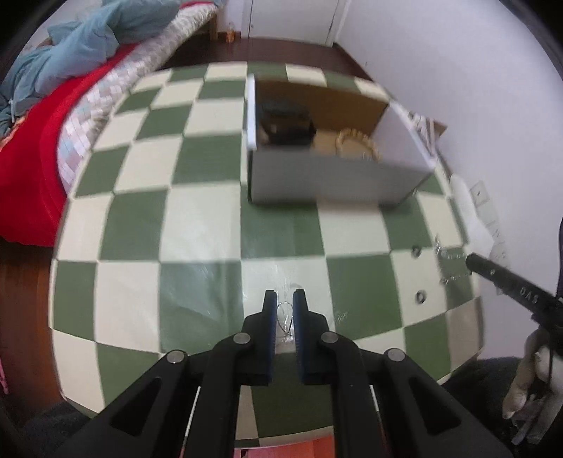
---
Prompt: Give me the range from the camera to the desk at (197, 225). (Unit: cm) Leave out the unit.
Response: 19.2

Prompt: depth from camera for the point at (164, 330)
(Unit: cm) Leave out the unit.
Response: 15.2

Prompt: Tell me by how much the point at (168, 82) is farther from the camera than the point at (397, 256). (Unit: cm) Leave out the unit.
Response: 6.6

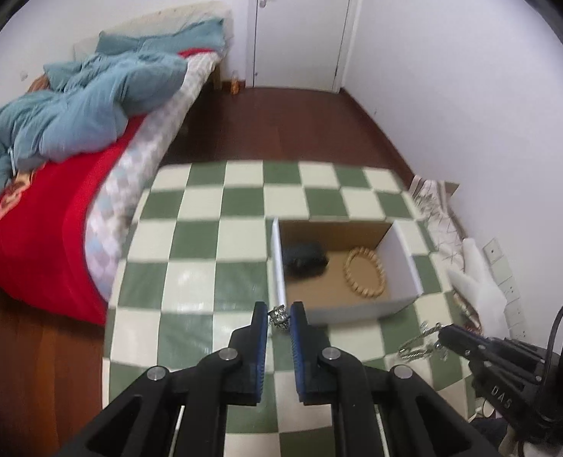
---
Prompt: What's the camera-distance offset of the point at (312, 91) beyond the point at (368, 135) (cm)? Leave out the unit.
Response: 48.1

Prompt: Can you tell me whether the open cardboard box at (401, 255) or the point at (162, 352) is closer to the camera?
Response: point at (162, 352)

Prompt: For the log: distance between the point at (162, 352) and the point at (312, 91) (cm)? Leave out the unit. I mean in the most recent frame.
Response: 246.0

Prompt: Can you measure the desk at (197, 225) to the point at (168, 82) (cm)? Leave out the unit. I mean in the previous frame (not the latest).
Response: 32.2

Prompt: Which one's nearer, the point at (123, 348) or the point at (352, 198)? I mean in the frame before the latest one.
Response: point at (123, 348)

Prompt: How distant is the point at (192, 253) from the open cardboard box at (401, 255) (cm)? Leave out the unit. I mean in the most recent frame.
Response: 31.2

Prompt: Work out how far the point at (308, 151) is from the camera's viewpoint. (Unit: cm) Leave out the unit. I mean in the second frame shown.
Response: 135.3

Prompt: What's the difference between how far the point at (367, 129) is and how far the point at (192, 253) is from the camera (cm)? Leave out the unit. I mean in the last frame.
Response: 133.4

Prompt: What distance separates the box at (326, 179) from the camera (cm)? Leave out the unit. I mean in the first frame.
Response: 18.5

